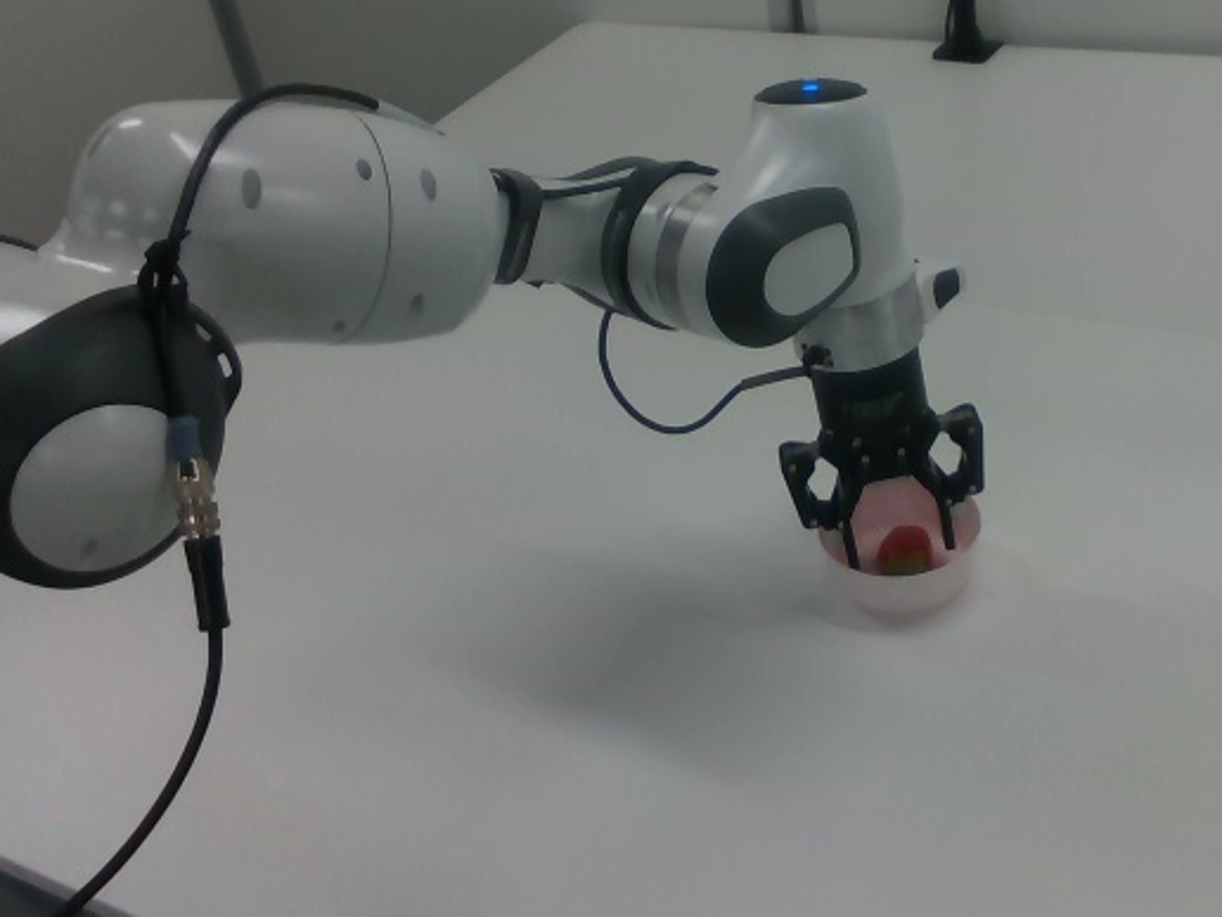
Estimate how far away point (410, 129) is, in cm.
66.6
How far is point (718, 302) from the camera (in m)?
0.808
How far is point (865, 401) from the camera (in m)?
0.930
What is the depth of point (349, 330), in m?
0.655
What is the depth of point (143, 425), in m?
0.534
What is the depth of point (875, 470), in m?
0.984
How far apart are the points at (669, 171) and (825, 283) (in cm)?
12.2
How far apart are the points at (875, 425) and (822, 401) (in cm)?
3.8
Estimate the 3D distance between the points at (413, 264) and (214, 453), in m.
0.123
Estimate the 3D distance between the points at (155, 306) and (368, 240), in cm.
9.8
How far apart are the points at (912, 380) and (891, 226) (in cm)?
11.2
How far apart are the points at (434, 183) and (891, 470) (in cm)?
44.0
